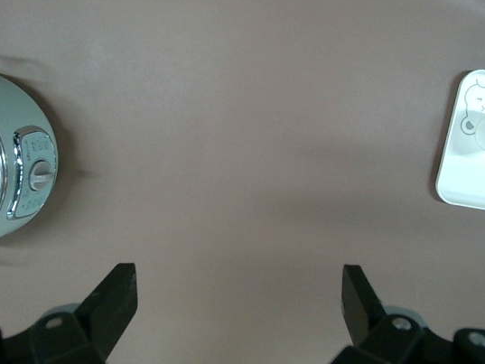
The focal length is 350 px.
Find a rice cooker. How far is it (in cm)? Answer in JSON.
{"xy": [12, 138], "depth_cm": 42.0}
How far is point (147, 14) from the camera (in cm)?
52.3
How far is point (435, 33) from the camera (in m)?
0.553
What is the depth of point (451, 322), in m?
0.609
